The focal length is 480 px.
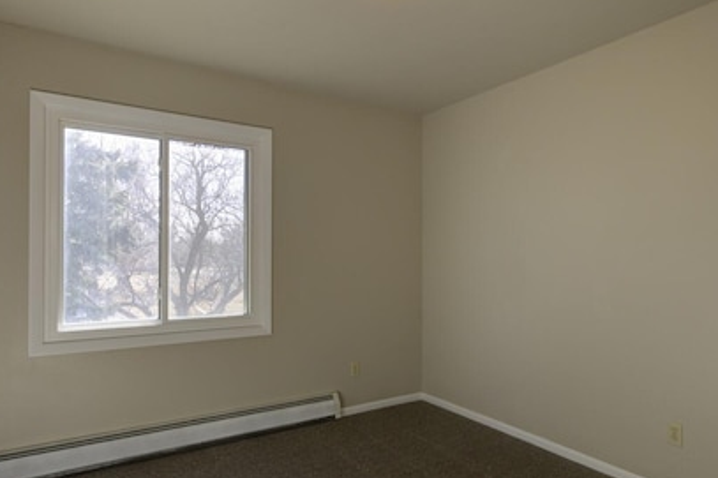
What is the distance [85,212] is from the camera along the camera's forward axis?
10.3 ft

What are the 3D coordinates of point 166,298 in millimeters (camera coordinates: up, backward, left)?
(-413, -3337, 1280)

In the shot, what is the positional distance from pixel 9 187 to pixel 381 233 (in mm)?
2551

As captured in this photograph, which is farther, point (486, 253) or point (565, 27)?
point (486, 253)

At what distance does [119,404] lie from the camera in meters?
3.16

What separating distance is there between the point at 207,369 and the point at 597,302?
106 inches

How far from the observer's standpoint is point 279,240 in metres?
3.75

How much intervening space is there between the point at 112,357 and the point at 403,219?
2.47m

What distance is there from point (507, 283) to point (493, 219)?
509 mm

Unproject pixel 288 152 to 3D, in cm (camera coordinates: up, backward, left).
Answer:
(66, -380, 53)

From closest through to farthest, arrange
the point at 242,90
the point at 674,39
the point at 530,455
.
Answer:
the point at 674,39
the point at 530,455
the point at 242,90

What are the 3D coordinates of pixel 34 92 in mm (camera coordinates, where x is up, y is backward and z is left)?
(841, -2986, 1864)

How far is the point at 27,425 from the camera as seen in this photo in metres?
2.91

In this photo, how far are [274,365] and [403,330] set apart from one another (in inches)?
47.7

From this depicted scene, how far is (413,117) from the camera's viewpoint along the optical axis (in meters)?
4.41

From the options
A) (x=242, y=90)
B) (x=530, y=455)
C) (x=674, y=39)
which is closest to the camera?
(x=674, y=39)

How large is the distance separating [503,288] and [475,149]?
1155 millimetres

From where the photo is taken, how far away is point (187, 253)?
347 centimetres

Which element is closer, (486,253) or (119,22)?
(119,22)

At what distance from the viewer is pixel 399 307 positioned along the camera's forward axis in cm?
428

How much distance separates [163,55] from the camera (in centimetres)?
330

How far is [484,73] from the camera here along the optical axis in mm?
3381
